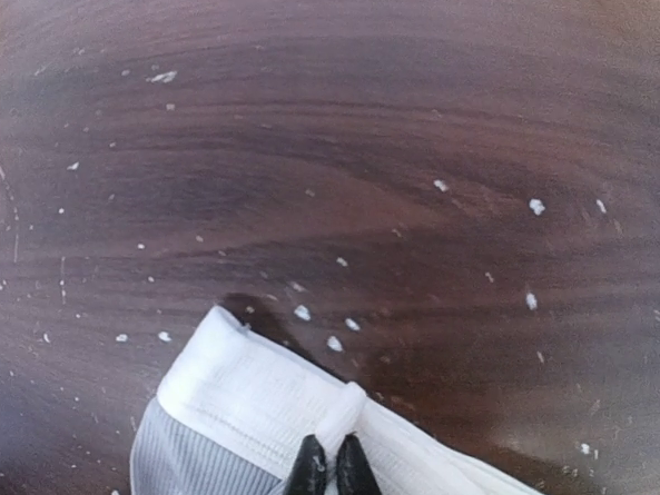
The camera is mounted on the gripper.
Range to the surface at (523,145) in inches? Roughly is fine. Return JSON. -> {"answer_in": 4}
What is the depth value of the surface at (220,258) in inches? Roughly is fine. Return JSON. -> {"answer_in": 4}
How far from the surface at (220,258) is the surface at (632,228) in inches? Roughly is fine. Return JSON. -> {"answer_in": 5}
what's the real distance the surface at (138,95) to the surface at (523,145)
Give it in inches. Roughly is fine. Return JSON. -> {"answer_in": 5}
So how far away from us is the surface at (603,360) in this picture in inches? Roughly is fine. Return JSON. -> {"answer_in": 3}
I'd like to know the distance between the surface at (603,360) and the surface at (386,452). Give it in inches. Roughly is fine. Return JSON. -> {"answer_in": 3}
How far is the surface at (386,452) from me, looking through this camera in inches? Roughly is fine. Return JSON. -> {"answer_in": 4}
please estimate depth for the surface at (138,95)
Give it in inches. Roughly is fine. Return JSON. -> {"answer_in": 5}
